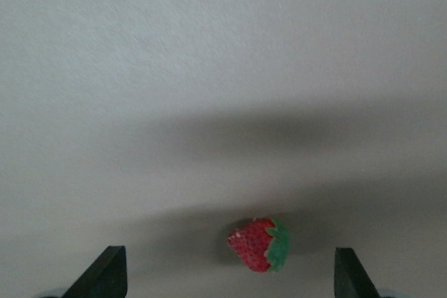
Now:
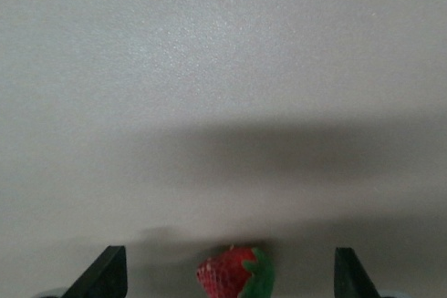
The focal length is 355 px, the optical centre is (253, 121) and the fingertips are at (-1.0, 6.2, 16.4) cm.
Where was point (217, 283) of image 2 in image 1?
[247, 246]
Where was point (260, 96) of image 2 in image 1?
[258, 85]
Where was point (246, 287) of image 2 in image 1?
[270, 247]
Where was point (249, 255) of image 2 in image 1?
[270, 224]
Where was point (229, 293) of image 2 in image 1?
[257, 252]
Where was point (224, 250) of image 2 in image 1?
[248, 221]
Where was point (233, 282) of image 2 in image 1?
[260, 244]
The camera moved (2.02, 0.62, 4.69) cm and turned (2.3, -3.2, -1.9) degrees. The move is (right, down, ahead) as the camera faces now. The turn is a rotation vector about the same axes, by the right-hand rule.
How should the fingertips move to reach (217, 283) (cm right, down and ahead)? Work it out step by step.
Same point in image 1: (247, 246)
Lens distortion: small
Corrected for the turn = (247, 246) rotated by (-2.3, 3.2, 1.9) degrees = (262, 262)
Shift in x = 262 - 217 = 45 px
Pixels from centre = 262 - 253 = 9 px
Depth = (focal length × move right - pixels from centre × move ahead) / shift = (355 × 2.02 - 9 × 4.69) / 45 = (717.1 - 42.21) / 45 = 674.89 / 45 = 15.0 cm
Right of the camera = (x - centre x) × depth / focal length = (217 - 253) × 15.0 / 355 = -1.5 cm
Down from the camera = (y - centre y) × depth / focal length = (283 - 121) × 15.0 / 355 = 6.8 cm
From the fingertips = (right, down, depth) - fingertips = (-1.5, 6.8, 15.0) - (-1.0, 6.2, 16.4) = (-0.5, 0.6, -1.4) cm
Between the fingers? yes
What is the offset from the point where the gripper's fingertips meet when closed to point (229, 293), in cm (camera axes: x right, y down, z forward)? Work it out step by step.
Same point in image 1: (257, 252)
Lens distortion: small
Corrected for the turn = (257, 252) rotated by (-2.3, 3.2, 1.9) degrees = (272, 269)
Shift in x = 272 - 229 = 43 px
Pixels from centre = 272 - 253 = 19 px
Depth = (focal length × move right - pixels from centre × move ahead) / shift = (355 × 2.02 - 19 × 4.69) / 43 = (717.1 - 89.11) / 43 = 627.99 / 43 = 14.6 cm
Right of the camera = (x - centre x) × depth / focal length = (229 - 253) × 14.6 / 355 = -1.0 cm
Down from the camera = (y - centre y) × depth / focal length = (293 - 121) × 14.6 / 355 = 7.1 cm
From the fingertips = (right, down, depth) - fingertips = (-1.0, 7.1, 14.6) - (-1.0, 6.2, 16.4) = (0.0, 0.9, -1.8) cm
Between the fingers? yes
